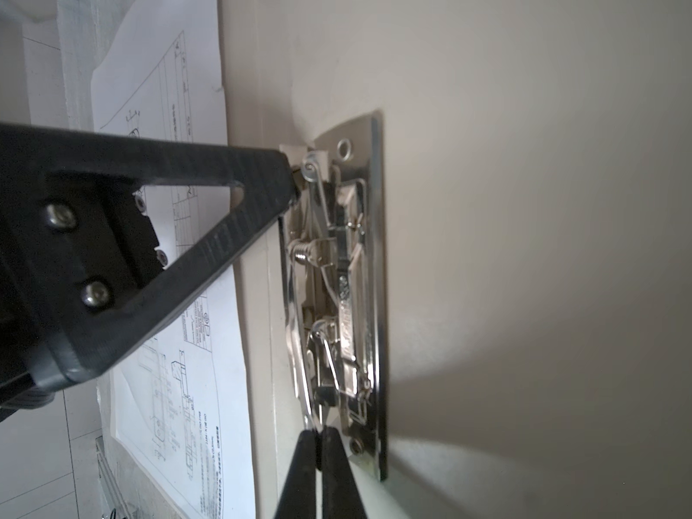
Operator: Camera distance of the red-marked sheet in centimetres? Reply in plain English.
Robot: I don't see any red-marked sheet in this image.
